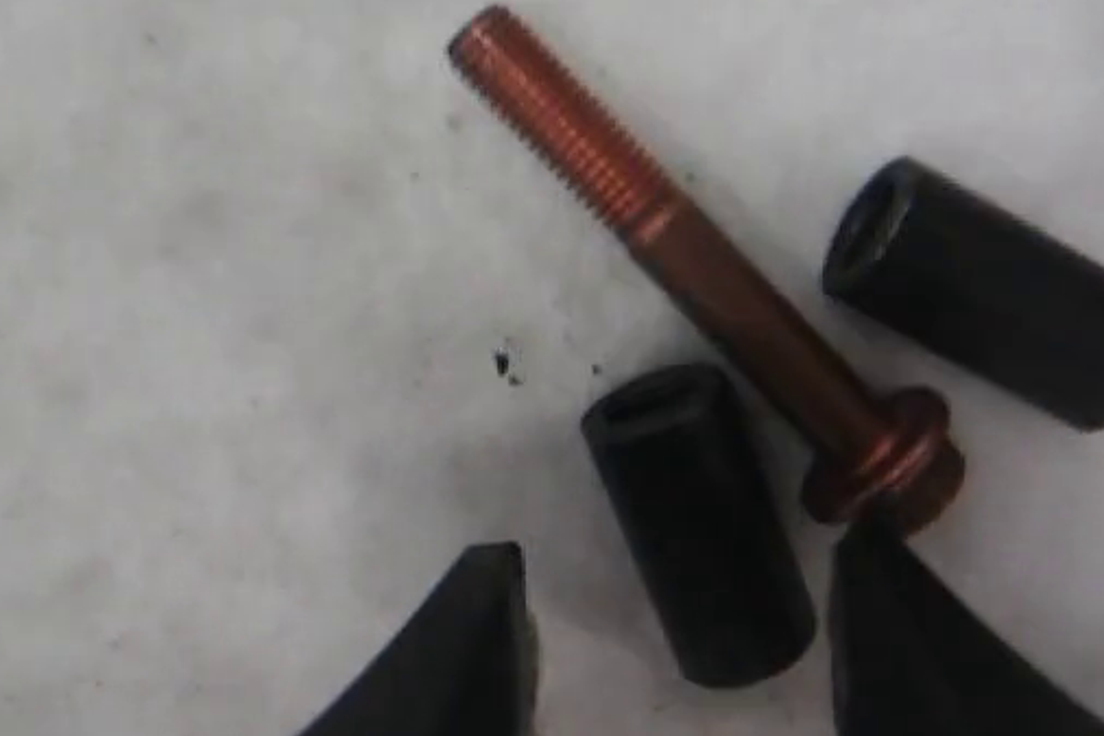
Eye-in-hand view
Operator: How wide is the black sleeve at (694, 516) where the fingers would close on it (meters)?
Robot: To grasp the black sleeve at (694, 516), the gripper must open about 0.016 meters.
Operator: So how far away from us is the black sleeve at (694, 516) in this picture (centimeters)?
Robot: Along the camera's viewing axis, the black sleeve at (694, 516) is 10.7 centimeters out.
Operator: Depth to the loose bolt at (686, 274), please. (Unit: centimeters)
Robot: The z-distance from the camera to the loose bolt at (686, 274) is 10.6 centimeters.
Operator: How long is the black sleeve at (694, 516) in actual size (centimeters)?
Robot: Measured end to end, the black sleeve at (694, 516) is approximately 3.4 centimeters.
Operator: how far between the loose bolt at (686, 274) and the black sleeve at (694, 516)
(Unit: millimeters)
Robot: The distance of the loose bolt at (686, 274) from the black sleeve at (694, 516) is about 24 millimeters.
